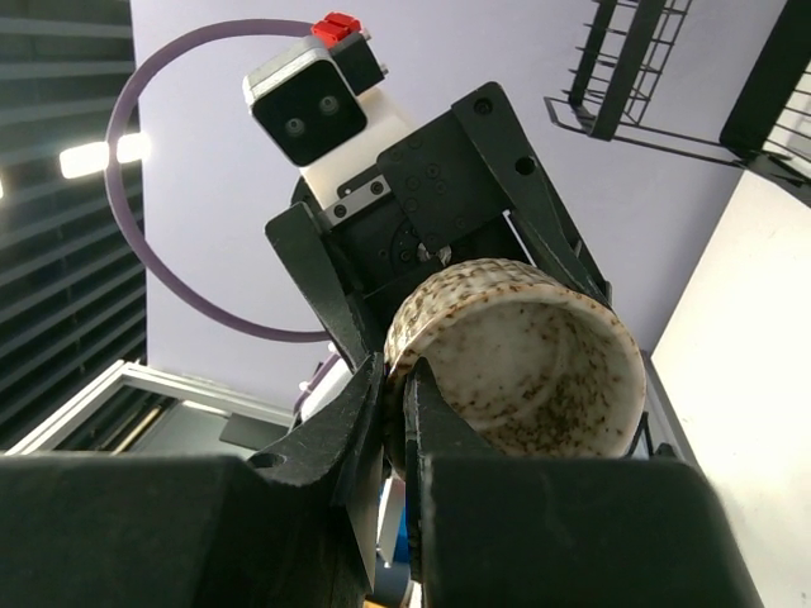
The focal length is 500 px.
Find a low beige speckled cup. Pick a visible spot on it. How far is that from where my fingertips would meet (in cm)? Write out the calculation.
Where the fingertips would meet: pixel (397, 363), depth ≈ 14.9 cm
Low beige speckled cup: pixel (534, 361), depth ≈ 16.7 cm
Ahead = object depth − fingertip depth = 16.7 − 14.9 = 1.8 cm
Right of the fingertips ≈ 4.5 cm
Down from the fingertips ≈ 0.2 cm
Total distance = √(ahead² + right² + down²) = √(1.8² + 4.5² + 0.2²) = 4.9 cm
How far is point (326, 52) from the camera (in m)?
0.20
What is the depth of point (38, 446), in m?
0.85
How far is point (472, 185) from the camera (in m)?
0.21
